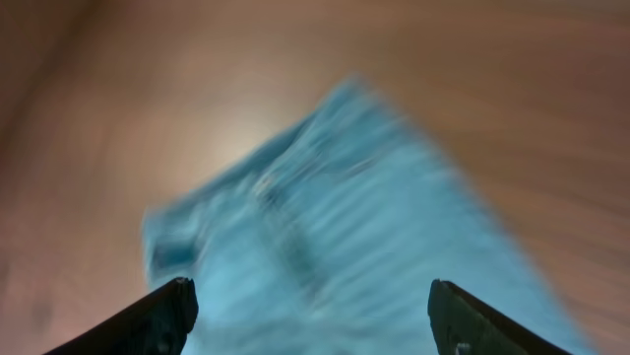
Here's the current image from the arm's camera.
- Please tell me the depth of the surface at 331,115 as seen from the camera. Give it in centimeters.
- Around 46 centimeters.
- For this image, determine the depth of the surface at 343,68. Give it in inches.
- 19 inches.
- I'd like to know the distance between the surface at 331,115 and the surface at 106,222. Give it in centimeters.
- They're about 39 centimeters apart.
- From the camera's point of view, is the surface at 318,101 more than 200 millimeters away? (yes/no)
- yes
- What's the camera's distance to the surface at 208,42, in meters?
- About 0.57 meters.
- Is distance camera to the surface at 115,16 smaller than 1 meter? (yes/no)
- yes
